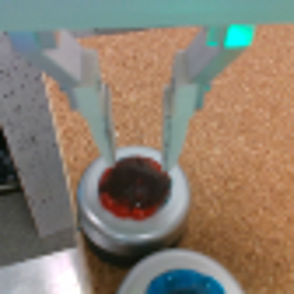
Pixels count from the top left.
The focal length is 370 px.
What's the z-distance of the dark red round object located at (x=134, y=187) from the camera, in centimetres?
Maybe 21 cm.
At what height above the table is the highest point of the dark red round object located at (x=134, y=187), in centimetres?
Its top is 4 cm up.
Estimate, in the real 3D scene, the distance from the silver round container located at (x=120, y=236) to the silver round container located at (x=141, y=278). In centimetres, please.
Just about 3 cm.
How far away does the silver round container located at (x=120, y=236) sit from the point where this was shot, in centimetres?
Looks like 20 cm.
